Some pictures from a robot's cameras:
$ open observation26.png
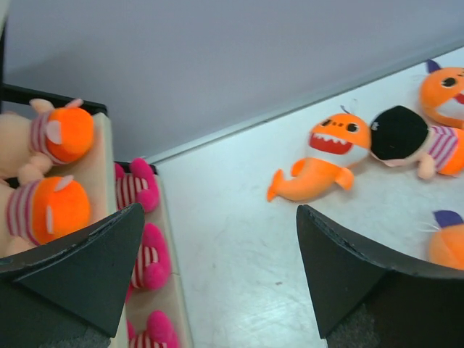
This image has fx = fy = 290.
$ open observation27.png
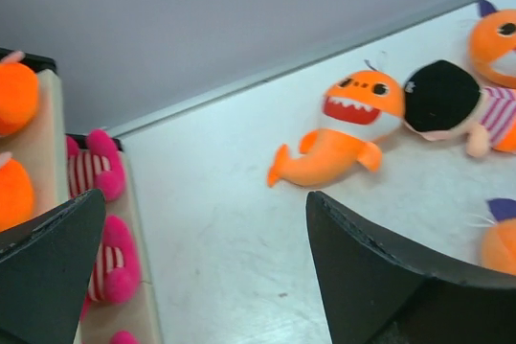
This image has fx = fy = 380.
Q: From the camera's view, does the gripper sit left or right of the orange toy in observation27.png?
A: left
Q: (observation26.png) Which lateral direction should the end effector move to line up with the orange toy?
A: right
